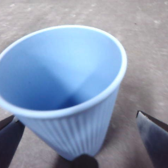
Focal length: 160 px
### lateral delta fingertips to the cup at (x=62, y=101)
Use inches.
0.8 to the left

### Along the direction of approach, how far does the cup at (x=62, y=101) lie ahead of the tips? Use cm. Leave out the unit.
3.5

